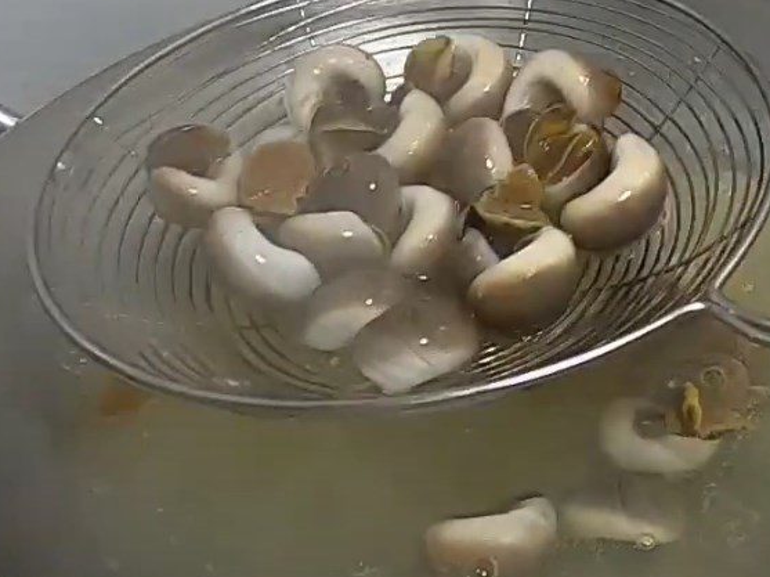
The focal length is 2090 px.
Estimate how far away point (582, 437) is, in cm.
52.0
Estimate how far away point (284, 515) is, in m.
0.515
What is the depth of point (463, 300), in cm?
52.7
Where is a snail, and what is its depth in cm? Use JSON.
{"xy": [492, 544], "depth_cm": 48.5}
